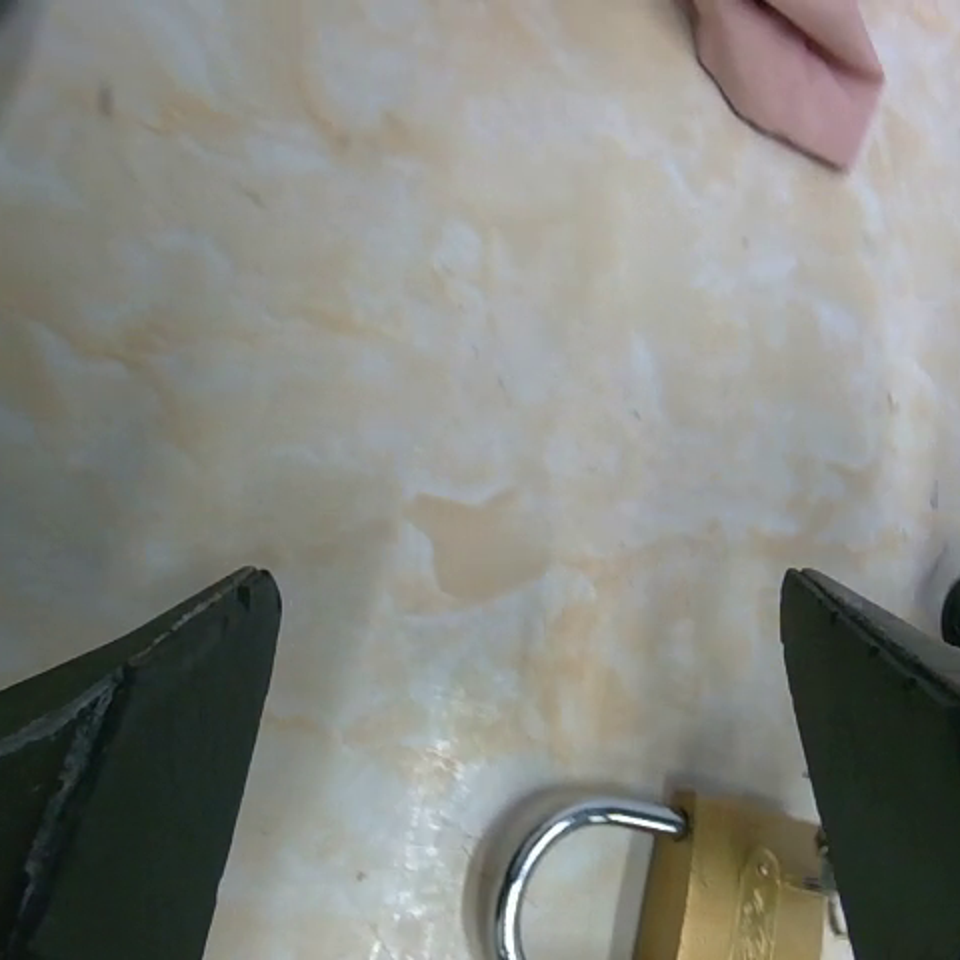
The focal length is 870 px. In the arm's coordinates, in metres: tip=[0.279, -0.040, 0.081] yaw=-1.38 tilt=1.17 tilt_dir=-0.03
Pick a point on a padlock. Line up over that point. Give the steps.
Padlock: pixel (741, 879)
Going straight down, the gripper lands at: (394, 621)
Offset right in the picture ≈ 0.094 m
Offset up in the picture ≈ -0.064 m
Picture right, in the arm's axes = (cos(yaw), sin(yaw)) = (cos(-1.38), sin(-1.38)) = (0.190, -0.982)
Picture up, in the arm's axes = (-sin(yaw), cos(yaw)) = (0.982, 0.190)
Move = offset right × picture right + offset up × picture up = 0.094 × (0.190, -0.982) + (-0.064) × (0.982, 0.190) = (-0.045, -0.104) m
New position = tip + move = (0.279, -0.040) + (-0.045, -0.104) = (0.234, -0.144) m
Distance to move = √((-0.045)² + (-0.104)²) = 0.113 m
Already lined up (within 0.02 m)? 0.113 ≥ 0.02, so no
